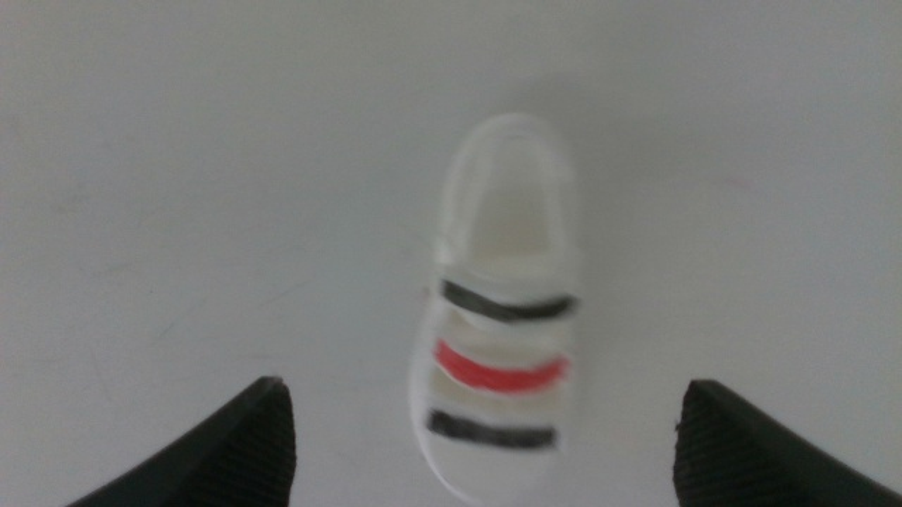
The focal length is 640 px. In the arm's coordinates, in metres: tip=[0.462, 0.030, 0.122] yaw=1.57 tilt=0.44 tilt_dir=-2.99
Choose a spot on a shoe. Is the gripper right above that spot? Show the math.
Shoe: pixel (496, 304)
Where the gripper would land: (491, 372)
Error right in the picture ≈ 0.001 m
Error up in the picture ≈ 0.022 m
Picture right, in the arm's axes = (cos(yaw), sin(yaw)) = (cos(1.57), sin(1.57)) = (0.001, 1.000)
Picture up, in the arm's axes = (-sin(yaw), cos(yaw)) = (-1.000, 0.001)
Move = error right × picture right + error up × picture up = 0.001 × (0.001, 1.000) + 0.022 × (-1.000, 0.001) = (-0.022, 0.001) m
New position = tip + move = (0.462, 0.030) + (-0.022, 0.001) = (0.440, 0.031) m
Distance to move = √((-0.022)² + 0.001²) = 0.022 m
Lined up (within 0.02 m)? 0.022 ≥ 0.02, so no
